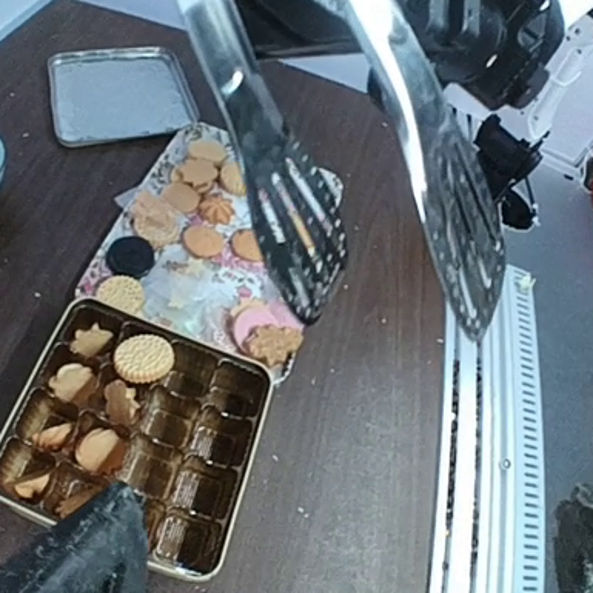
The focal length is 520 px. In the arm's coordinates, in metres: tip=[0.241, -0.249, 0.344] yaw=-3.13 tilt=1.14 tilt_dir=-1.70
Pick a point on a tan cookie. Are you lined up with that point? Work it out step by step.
Tan cookie: pixel (145, 358)
Going straight down, the gripper lands at: (218, 582)
Offset right in the image ≈ -0.080 m
Offset up in the image ≈ 0.156 m
Image right, in the arm's axes = (cos(yaw), sin(yaw)) = (cos(-3.13), sin(-3.13)) = (-1.000, -0.012)
Image up, in the arm's axes = (-sin(yaw), cos(yaw)) = (0.012, -1.000)
Move = offset right * image right + offset up * image up = -0.080 * (-1.000, -0.012) + 0.156 * (0.012, -1.000) = (0.082, -0.155) m
New position = tip + move = (0.241, -0.249) + (0.082, -0.155) = (0.323, -0.404) m
Length of the move = sqrt(0.082^2 + (-0.155)^2) = 0.175 m
Lined up (within 0.02 m)? 0.175 >= 0.02, so no
